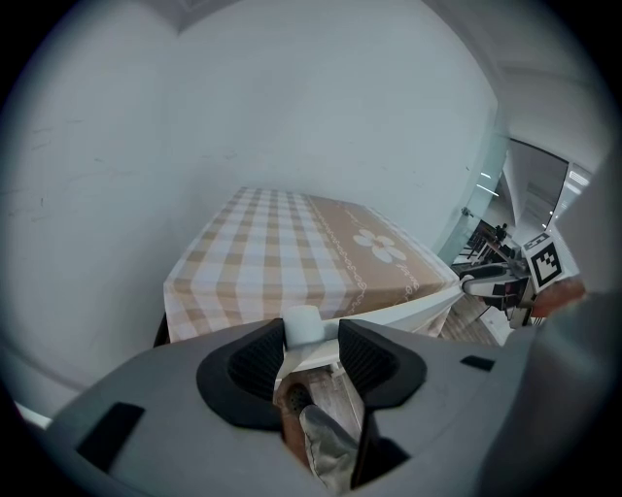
Estimate the real-world distance between pixel (389, 293) and pixel (266, 378).
I'd say 0.296m.
Which of pixel (409, 253) or pixel (389, 293) is the shorter distance from the camera?
Pixel (389, 293) sits closer.
Can you measure pixel (287, 218) to pixel (409, 253)?
Somewhere around 0.418m.
camera to pixel (266, 378) distance pls
Looks like 0.069m.
What's the z-distance of pixel (287, 218) from the camera?
0.433m or so.
What's the distance to pixel (342, 283) from the camera position?
Roughly 0.262m from the viewpoint.
